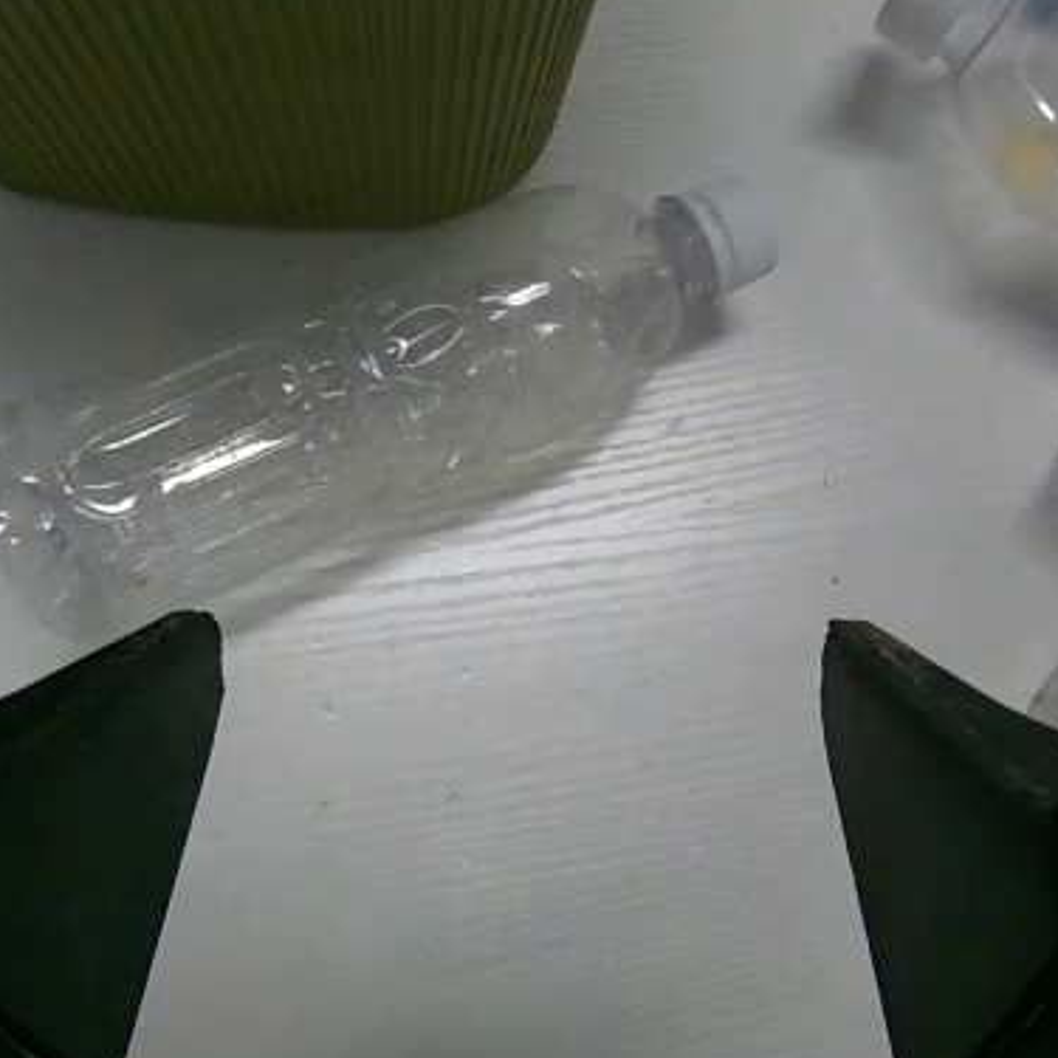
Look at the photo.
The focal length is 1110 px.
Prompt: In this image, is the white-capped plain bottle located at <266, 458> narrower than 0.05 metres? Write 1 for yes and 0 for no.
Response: 0

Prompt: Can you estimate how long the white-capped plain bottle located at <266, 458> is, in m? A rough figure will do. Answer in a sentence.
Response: The span of the white-capped plain bottle located at <266, 458> along its longest direction is 0.23 metres.

